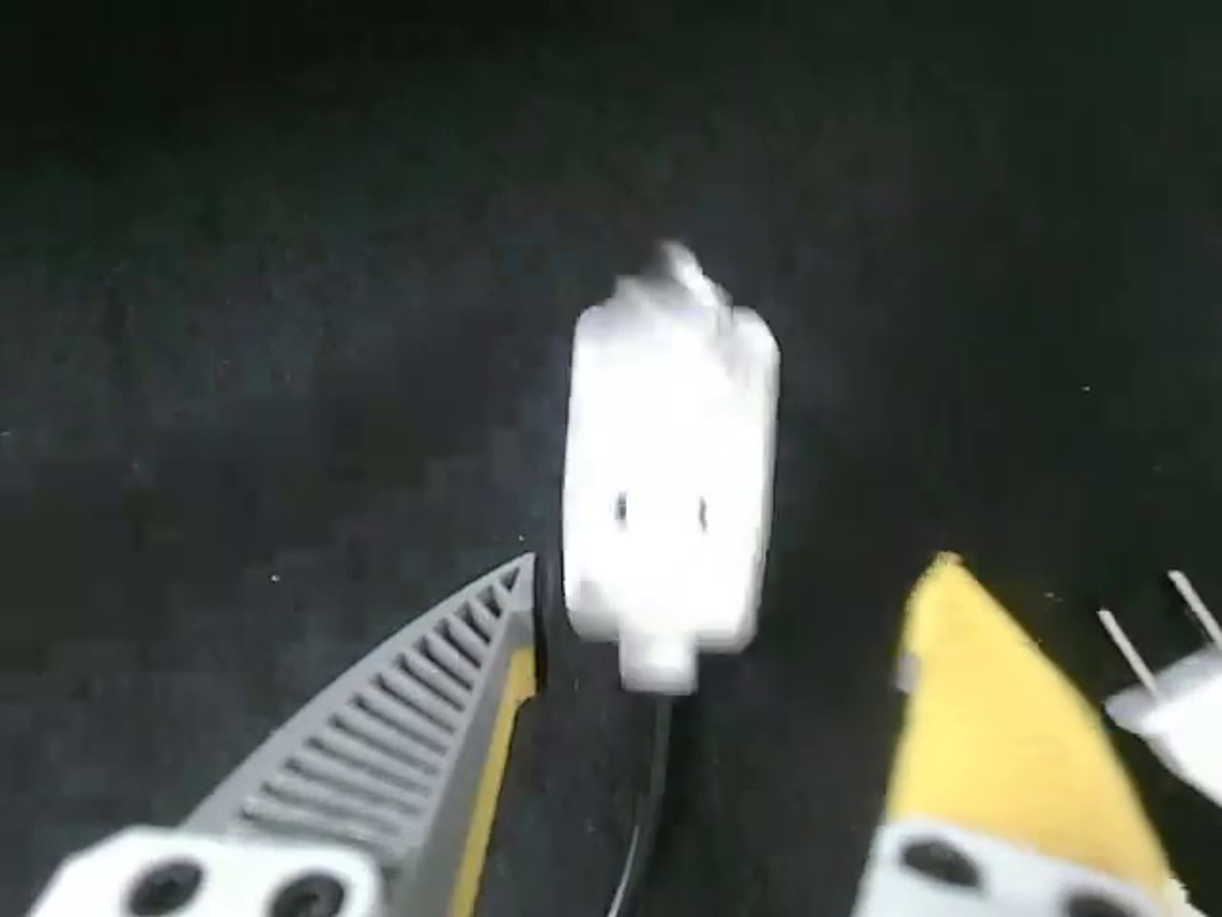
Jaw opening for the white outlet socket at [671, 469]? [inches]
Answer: 1.2 in
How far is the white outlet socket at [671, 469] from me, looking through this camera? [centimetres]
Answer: 12.4 cm
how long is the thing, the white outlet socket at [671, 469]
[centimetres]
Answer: 7.2 cm
